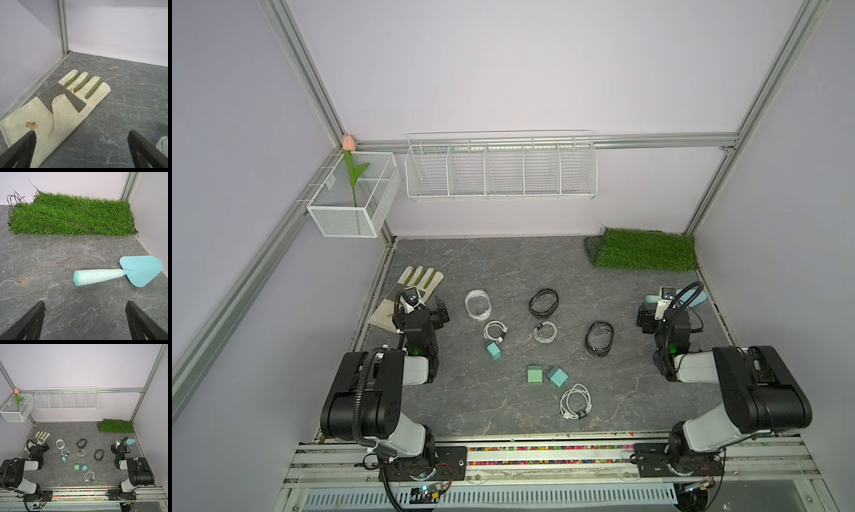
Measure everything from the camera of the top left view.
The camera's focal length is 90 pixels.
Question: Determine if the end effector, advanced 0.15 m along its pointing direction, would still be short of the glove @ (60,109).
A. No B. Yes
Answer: A.

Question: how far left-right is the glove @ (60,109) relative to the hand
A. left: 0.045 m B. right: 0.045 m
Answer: A.

